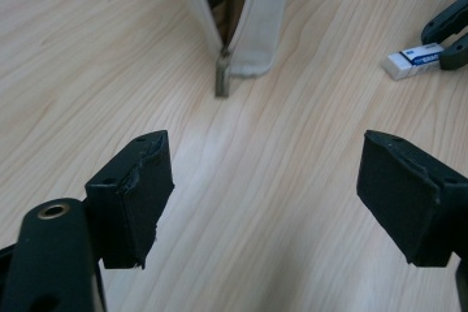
How far away does the white pouch sit from the point where this was shot?
=> approximately 16.7 centimetres
How much jaw opening does the small boxy eraser require?
=> approximately 1.9 centimetres
How far is the small boxy eraser from where the picture was taken?
=> approximately 20.1 centimetres
